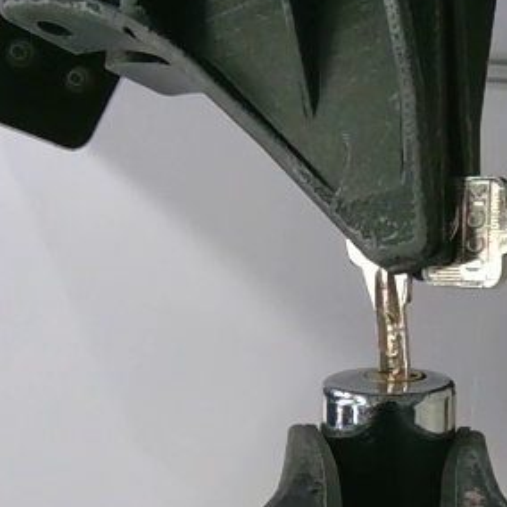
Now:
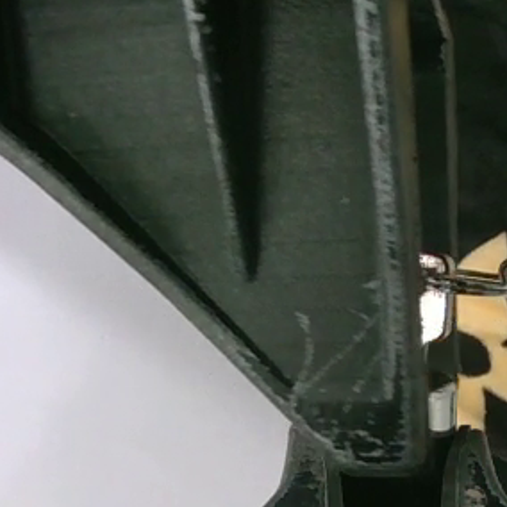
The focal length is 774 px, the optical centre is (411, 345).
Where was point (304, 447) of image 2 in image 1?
on the gripper
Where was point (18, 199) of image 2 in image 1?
[259, 223]
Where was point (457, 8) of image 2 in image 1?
out of view
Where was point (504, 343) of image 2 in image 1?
out of view
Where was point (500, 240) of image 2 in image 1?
out of view
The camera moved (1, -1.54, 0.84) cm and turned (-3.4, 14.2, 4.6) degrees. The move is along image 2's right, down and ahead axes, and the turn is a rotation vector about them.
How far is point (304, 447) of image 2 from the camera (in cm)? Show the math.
Same point in image 1: it moves with the camera, so can't triangulate
Depth ≈ 12.4 cm
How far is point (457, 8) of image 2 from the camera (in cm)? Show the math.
Same point in image 1: out of view, so can't triangulate
Depth ≈ 37.0 cm
